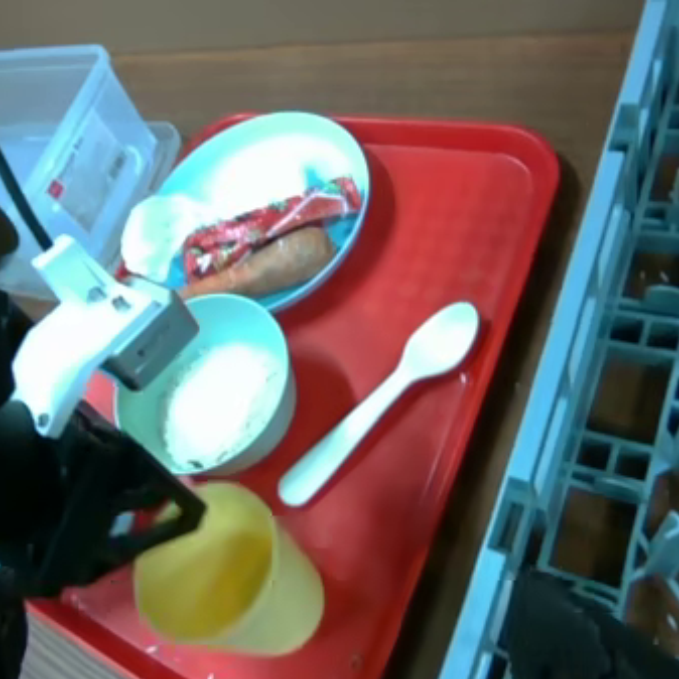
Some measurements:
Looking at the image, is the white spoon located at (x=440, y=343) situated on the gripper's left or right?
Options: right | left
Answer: right
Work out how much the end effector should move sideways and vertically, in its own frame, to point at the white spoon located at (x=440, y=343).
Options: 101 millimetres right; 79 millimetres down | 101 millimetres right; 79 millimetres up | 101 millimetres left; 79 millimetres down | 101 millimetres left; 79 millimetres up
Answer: 101 millimetres right; 79 millimetres down
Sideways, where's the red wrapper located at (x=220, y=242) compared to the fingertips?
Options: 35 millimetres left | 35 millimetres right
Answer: 35 millimetres left
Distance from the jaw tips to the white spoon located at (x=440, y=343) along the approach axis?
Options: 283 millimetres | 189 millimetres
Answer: 283 millimetres
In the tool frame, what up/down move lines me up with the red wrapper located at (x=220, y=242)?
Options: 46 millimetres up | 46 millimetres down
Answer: 46 millimetres down
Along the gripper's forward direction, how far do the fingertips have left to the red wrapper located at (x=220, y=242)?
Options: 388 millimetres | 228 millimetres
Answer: 388 millimetres
